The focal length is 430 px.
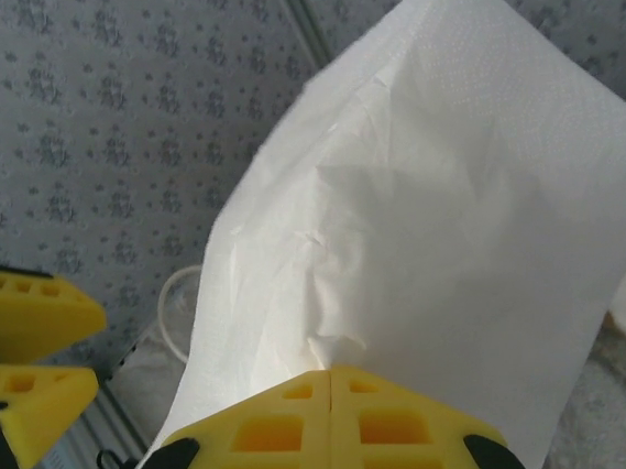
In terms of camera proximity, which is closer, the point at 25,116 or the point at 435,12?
the point at 435,12

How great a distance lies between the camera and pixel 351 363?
3.73 inches

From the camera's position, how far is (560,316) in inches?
5.00

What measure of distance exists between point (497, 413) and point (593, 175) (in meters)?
0.075

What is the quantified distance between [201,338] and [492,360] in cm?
9.9

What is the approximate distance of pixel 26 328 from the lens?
227 millimetres

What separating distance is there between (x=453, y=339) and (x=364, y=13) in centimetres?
71.5

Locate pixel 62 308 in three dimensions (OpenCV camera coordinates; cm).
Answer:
(-13.2, 3.9, 22.9)

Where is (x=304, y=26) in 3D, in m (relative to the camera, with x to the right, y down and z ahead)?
(-0.016, -0.392, 0.801)

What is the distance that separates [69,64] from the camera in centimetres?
57.5

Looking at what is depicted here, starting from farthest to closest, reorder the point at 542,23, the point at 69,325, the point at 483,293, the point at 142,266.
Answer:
1. the point at 142,266
2. the point at 542,23
3. the point at 69,325
4. the point at 483,293

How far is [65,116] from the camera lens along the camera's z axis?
1.953 feet

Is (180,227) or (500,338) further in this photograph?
(180,227)

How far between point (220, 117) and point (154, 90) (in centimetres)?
12.8

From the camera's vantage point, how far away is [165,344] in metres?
0.718

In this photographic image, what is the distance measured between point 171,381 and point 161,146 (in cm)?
37.4

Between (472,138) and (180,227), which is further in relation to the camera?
(180,227)

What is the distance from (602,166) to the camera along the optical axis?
124 mm

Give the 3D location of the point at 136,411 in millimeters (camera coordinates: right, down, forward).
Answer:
(-270, 271, 668)

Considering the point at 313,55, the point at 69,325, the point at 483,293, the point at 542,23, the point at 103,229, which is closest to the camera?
the point at 483,293

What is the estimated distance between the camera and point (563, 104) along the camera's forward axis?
122mm

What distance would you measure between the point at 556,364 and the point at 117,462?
2.153 ft

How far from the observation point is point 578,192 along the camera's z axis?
124 millimetres
